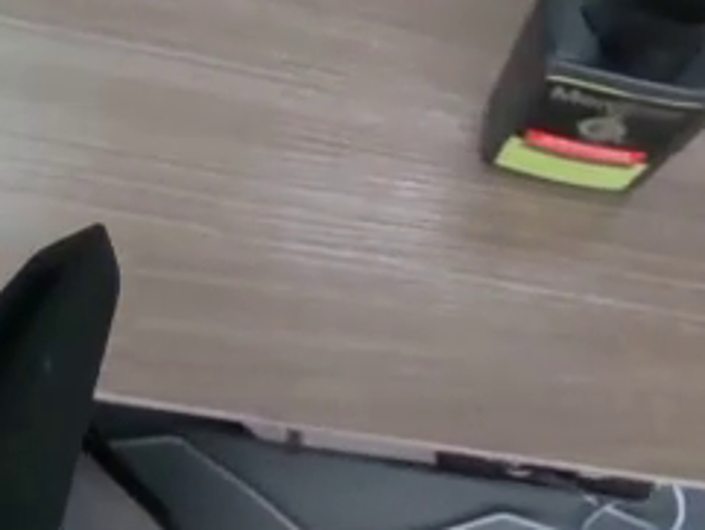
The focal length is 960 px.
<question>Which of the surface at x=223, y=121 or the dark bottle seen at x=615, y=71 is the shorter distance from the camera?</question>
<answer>the dark bottle seen at x=615, y=71</answer>
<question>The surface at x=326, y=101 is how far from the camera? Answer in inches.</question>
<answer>15.2 inches</answer>
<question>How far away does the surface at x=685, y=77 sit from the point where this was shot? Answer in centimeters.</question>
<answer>29.1 centimeters</answer>
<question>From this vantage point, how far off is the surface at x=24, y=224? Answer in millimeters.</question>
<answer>365 millimeters</answer>
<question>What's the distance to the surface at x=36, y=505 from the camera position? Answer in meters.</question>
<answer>0.099 meters</answer>
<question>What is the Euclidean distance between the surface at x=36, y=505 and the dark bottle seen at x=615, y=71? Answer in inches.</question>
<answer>9.4 inches</answer>
